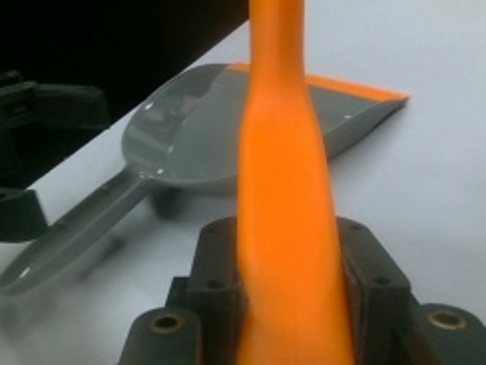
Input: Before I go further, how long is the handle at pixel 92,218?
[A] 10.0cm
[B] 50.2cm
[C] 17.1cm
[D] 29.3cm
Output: [A]
